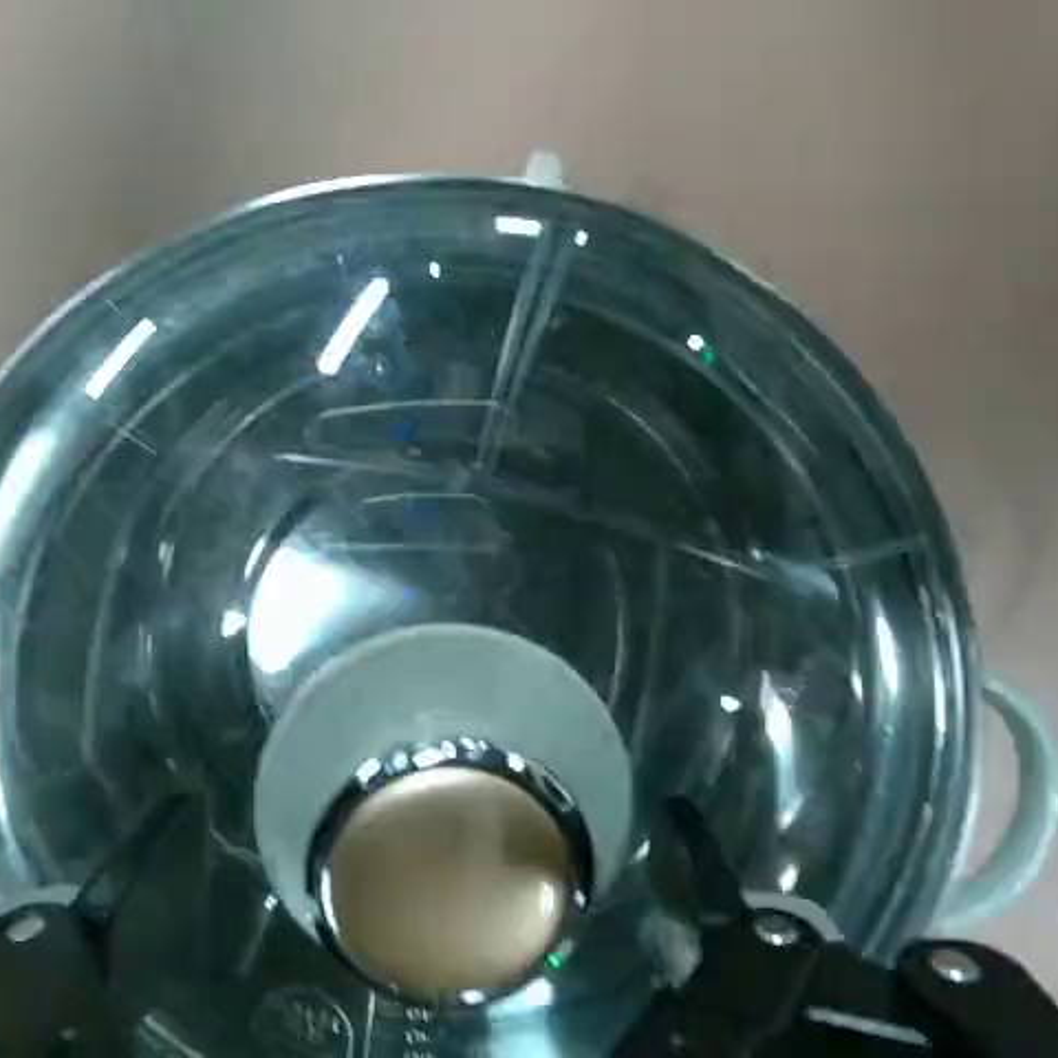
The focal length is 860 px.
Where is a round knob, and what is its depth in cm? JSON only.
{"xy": [446, 887], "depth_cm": 12.4}
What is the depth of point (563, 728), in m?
0.136
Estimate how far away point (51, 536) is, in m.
0.190
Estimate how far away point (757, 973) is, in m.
0.092
